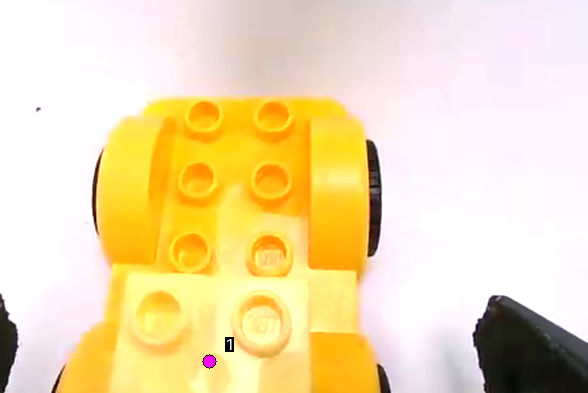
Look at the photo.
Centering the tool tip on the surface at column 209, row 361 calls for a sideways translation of 0.5 cm left.
